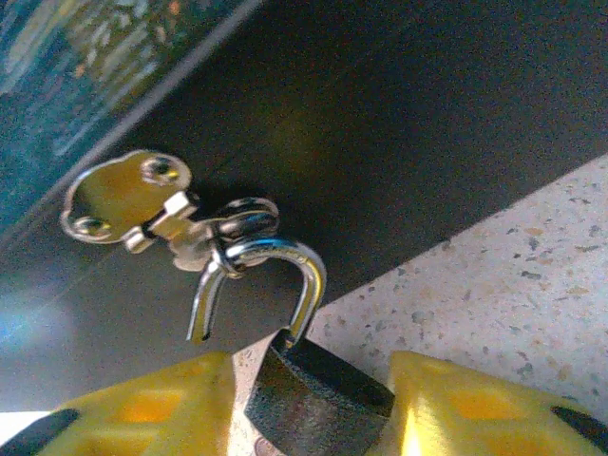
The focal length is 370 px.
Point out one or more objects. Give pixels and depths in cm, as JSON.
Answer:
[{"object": "hasp", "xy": [123, 195], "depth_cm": 5.6}]

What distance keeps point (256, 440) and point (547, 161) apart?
0.373 ft

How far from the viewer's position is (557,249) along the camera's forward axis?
3.53 inches

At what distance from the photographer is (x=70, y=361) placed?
0.104 metres

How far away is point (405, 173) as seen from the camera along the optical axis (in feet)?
0.247

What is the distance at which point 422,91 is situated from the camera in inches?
2.36

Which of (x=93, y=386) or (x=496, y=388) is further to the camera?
(x=93, y=386)

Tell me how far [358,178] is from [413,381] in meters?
0.041

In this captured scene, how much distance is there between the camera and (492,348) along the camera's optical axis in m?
0.090

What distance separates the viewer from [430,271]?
0.345 ft

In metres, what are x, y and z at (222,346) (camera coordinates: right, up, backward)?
(-0.028, -0.039, -0.125)

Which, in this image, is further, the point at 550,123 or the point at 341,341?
the point at 341,341

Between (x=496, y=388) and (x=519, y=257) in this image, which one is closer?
(x=496, y=388)

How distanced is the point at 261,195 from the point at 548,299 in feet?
0.236

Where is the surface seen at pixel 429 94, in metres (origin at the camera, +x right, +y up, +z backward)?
(0.020, 0.023, -0.061)

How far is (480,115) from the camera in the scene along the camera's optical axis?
0.068 m

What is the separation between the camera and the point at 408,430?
0.070 meters

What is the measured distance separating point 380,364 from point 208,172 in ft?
0.242
